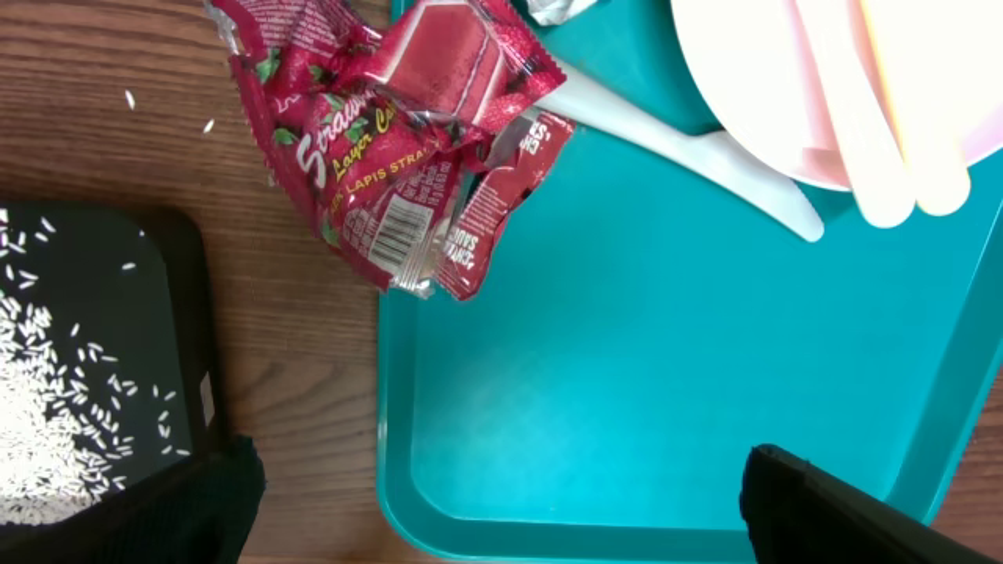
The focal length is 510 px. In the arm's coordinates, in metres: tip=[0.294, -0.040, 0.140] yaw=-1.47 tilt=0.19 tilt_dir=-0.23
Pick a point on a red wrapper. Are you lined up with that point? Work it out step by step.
Red wrapper: pixel (461, 61)
Going straight down, the gripper lands at: (482, 276)
Error right in the picture ≈ -0.009 m
Error up in the picture ≈ 0.084 m
Picture right, in the arm's axes = (cos(yaw), sin(yaw)) = (cos(-1.47), sin(-1.47)) = (0.101, -0.995)
Picture up, in the arm's axes = (-sin(yaw), cos(yaw)) = (0.995, 0.101)
Move = error right × picture right + error up × picture up = -0.009 × (0.101, -0.995) + 0.084 × (0.995, 0.101) = (0.083, 0.017) m
Goal = tip + move = (0.294, -0.040) + (0.083, 0.017) = (0.377, -0.023) m
Distance to move = √(0.083² + 0.017²) = 0.085 m
Lined up (within 0.02 m)? 0.085 ≥ 0.02, so no
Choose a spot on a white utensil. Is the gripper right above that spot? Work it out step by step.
White utensil: pixel (869, 148)
Going straight down, the gripper lands at: (482, 276)
Error right in the picture ≈ 0.151 m
Error up in the picture ≈ 0.057 m
Picture right, in the arm's axes = (cos(yaw), sin(yaw)) = (cos(-1.47), sin(-1.47)) = (0.101, -0.995)
Picture up, in the arm's axes = (-sin(yaw), cos(yaw)) = (0.995, 0.101)
Move = error right × picture right + error up × picture up = 0.151 × (0.101, -0.995) + 0.057 × (0.995, 0.101) = (0.072, -0.144) m
Goal = tip + move = (0.294, -0.040) + (0.072, -0.144) = (0.366, -0.184) m
Distance to move = √(0.072² + (-0.144)²) = 0.161 m
Lined up (within 0.02 m)? 0.161 ≥ 0.02, so no
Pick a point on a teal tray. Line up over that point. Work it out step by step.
Teal tray: pixel (674, 337)
Going straight down, the gripper lands at: (482, 276)
Error right in the picture ≈ 0.095 m
Error up in the picture ≈ -0.035 m
Picture right, in the arm's axes = (cos(yaw), sin(yaw)) = (cos(-1.47), sin(-1.47)) = (0.101, -0.995)
Picture up, in the arm's axes = (-sin(yaw), cos(yaw)) = (0.995, 0.101)
Move = error right × picture right + error up × picture up = 0.095 × (0.101, -0.995) + (-0.035) × (0.995, 0.101) = (-0.025, -0.098) m
Goal = tip + move = (0.294, -0.040) + (-0.025, -0.098) = (0.269, -0.138) m
Distance to move = √((-0.025)² + (-0.098)²) = 0.101 m
Lined up before moving (within 0.02 m)? 0.101 ≥ 0.02, so no
